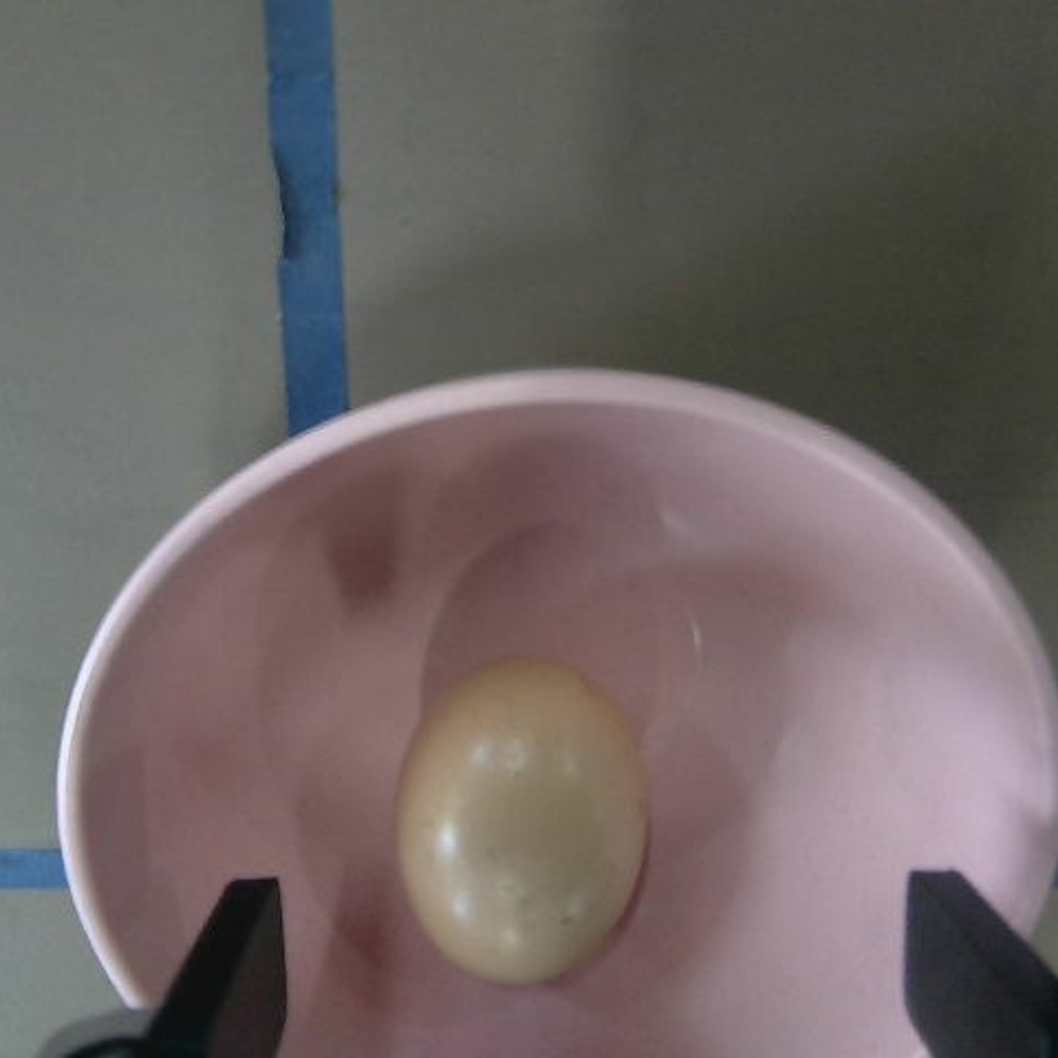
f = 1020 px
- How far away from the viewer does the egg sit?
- 168 millimetres
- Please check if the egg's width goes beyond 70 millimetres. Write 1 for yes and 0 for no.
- 0
